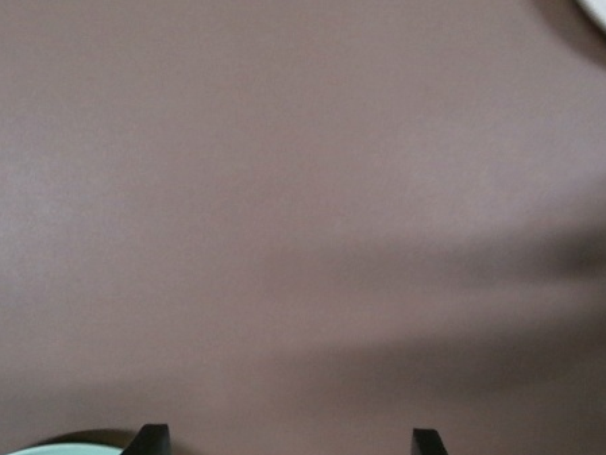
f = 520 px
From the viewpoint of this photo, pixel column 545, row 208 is 34.4 cm away.
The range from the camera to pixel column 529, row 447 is 34.1 cm.
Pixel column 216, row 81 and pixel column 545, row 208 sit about 22.7 cm from each other.
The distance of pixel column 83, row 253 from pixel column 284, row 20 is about 18.4 cm.
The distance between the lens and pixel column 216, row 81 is 32.2 cm.
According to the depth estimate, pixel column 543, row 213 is 34.4 cm from the camera.
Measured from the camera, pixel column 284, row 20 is 32.7 cm away.
